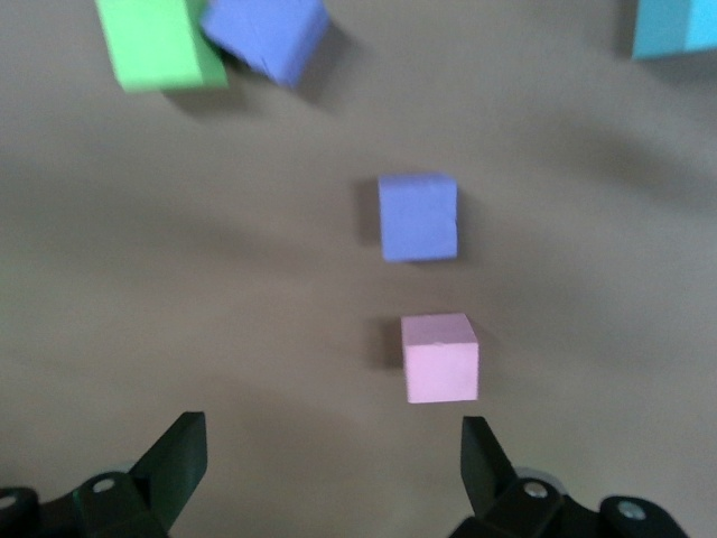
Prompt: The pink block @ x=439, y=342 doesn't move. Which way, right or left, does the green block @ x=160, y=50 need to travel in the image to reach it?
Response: right

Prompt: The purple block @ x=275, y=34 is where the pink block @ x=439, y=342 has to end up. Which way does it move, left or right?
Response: left

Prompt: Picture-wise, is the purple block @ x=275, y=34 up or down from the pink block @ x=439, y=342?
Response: up

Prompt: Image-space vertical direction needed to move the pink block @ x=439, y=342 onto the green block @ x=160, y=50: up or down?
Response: up

